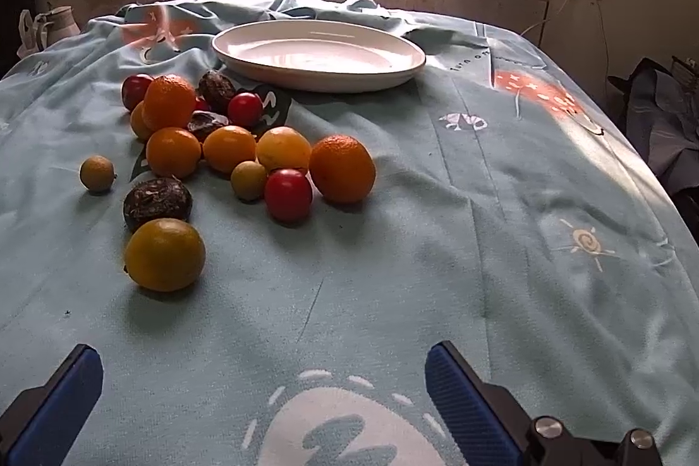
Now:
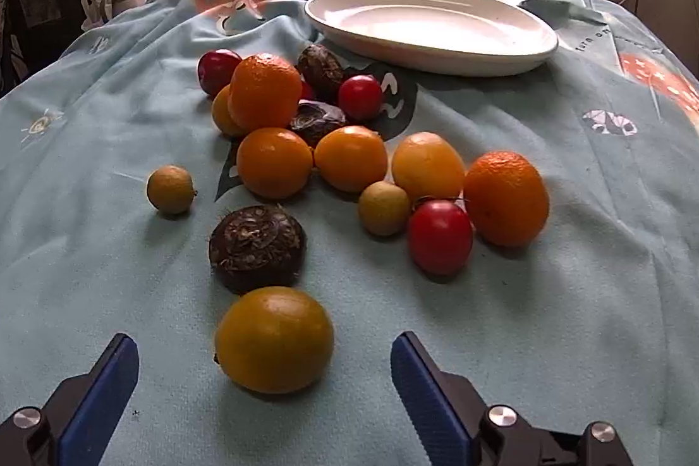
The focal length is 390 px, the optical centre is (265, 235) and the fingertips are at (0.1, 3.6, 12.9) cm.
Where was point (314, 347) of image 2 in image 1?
[189, 250]
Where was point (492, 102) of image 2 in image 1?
[353, 110]
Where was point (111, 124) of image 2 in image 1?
[50, 132]
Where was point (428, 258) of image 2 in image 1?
[279, 210]
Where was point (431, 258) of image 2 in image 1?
[280, 209]
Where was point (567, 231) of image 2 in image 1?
[396, 191]
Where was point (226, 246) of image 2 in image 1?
[135, 202]
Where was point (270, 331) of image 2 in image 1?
[159, 240]
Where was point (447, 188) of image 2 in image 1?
[295, 163]
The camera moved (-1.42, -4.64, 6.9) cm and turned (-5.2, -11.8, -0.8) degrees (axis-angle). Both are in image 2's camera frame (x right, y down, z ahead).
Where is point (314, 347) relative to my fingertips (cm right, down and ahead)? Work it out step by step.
Match in image 1: (189, 250)
Lens distortion: small
With the camera's turn undone = (189, 250) rotated by (5.2, 11.8, 0.8) degrees = (270, 214)
Disparity in y = 214 - 347 = -133 px
Pixels from centre = 214 - 235 = -21 px
Depth = (focal length × move down - pixels from centre × move ahead) / disparity = (390 × (-4.64) - (-21) × 6.9) / (-133) = (-1809.6 - (-144.9)) / (-133) = -1664.7 / (-133) = 12.5 cm
Right of the camera = (x - centre x) × depth / focal length = (314 - 265) × 12.5 / 390 = 1.6 cm
Down from the camera = (y - centre y) × depth / focal length = (347 - 235) × 12.5 / 390 = 3.6 cm
Offset = (right, down, depth) - fingertips = (1.6, 3.6, 12.5) - (0.1, 3.6, 12.9) = (1.5, 0.0, -0.4) cm
Between the fingers? yes
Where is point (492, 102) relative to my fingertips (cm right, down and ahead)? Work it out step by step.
Match in image 1: (353, 110)
Lens distortion: too large to triangulate
Estimated depth ≈ 23.4 cm
Right of the camera ≈ 16.3 cm
Down from the camera ≈ -9.6 cm
Offset = (right, down, depth) - fingertips = (16.3, -9.6, 23.4) - (0.1, 3.6, 12.9) = (16.2, -13.2, 10.5) cm
Between the fingers? no
